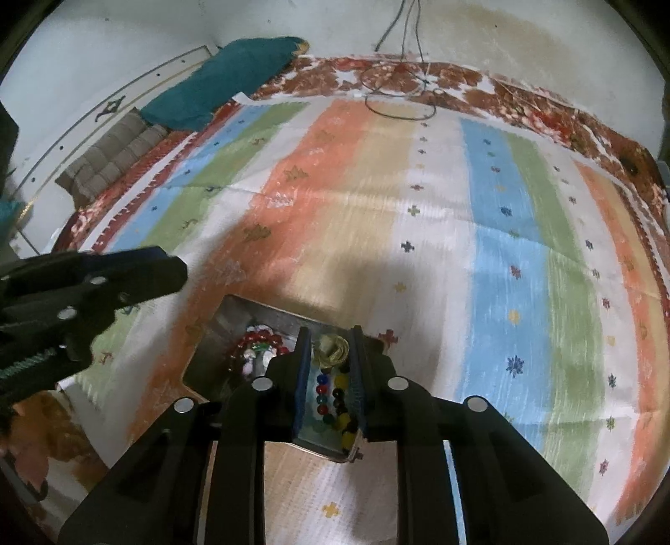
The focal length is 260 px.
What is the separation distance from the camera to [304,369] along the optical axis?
0.092 meters

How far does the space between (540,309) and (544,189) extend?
0.882ft

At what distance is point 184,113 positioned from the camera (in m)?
0.583

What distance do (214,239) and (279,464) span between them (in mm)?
284

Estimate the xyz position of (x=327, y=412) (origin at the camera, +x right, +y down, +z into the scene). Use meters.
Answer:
(-0.006, 0.116, 0.196)

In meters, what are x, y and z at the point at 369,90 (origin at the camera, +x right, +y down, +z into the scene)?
(0.096, -0.510, 0.580)

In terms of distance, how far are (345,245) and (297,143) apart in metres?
0.270

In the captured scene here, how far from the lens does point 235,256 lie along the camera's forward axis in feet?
0.989

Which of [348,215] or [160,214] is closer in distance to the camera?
[348,215]

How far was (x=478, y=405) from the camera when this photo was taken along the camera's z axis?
0.063 meters

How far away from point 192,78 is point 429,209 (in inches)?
34.79

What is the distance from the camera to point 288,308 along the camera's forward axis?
263mm

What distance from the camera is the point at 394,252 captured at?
0.290 metres

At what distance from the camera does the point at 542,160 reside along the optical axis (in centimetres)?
39.1

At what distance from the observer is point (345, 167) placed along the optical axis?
0.388 metres

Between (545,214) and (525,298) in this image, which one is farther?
(545,214)

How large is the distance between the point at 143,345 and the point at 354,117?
22.35 inches

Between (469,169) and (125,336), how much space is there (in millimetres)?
574

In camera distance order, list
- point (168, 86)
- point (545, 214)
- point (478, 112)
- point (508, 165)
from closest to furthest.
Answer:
point (545, 214), point (508, 165), point (478, 112), point (168, 86)

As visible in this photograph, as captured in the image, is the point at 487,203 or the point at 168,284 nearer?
the point at 168,284

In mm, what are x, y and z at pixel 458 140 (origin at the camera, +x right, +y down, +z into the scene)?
(247, -267, 422)

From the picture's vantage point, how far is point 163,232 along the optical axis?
0.351 meters

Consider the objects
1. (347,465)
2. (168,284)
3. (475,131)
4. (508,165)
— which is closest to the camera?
(168,284)
